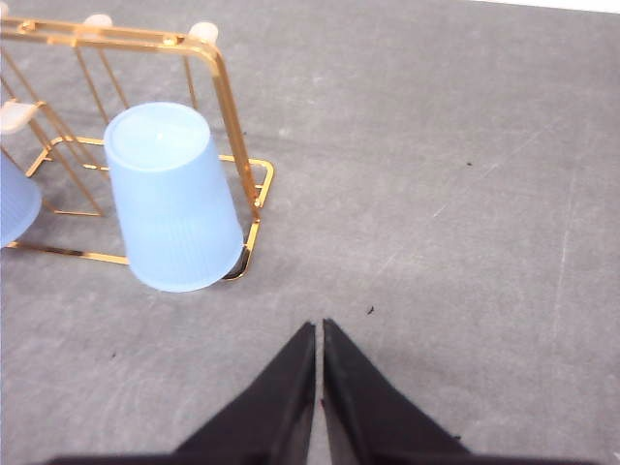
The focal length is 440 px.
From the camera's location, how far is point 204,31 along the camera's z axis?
294mm

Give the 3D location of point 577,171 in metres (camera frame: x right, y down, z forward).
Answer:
(0.243, -0.056, 0.413)

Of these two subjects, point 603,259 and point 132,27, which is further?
point 132,27

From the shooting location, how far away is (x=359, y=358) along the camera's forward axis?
0.325 feet

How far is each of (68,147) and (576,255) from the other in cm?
48.1

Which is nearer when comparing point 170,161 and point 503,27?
point 170,161

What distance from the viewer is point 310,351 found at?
10.4 centimetres

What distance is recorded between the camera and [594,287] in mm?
348

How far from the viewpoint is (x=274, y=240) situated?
37.6 centimetres

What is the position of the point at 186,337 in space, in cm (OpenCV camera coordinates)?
(-9.9, 8.0, 33.0)

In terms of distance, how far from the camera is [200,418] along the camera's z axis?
29.9cm

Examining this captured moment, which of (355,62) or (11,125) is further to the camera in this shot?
(355,62)

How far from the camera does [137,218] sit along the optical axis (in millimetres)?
256

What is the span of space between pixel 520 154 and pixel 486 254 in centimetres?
12.5

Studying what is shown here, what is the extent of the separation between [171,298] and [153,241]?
93mm

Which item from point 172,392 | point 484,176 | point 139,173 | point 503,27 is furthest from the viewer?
point 503,27

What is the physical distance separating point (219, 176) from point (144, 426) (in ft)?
0.581

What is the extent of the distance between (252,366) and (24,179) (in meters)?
0.228

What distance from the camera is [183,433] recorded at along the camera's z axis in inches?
11.57

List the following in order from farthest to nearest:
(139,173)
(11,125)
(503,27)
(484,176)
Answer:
(503,27) → (484,176) → (11,125) → (139,173)

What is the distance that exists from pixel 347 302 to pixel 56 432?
0.720ft

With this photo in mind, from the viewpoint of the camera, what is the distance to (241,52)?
0.521 meters

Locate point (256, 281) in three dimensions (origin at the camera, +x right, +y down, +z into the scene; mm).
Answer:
(-50, 41, 355)
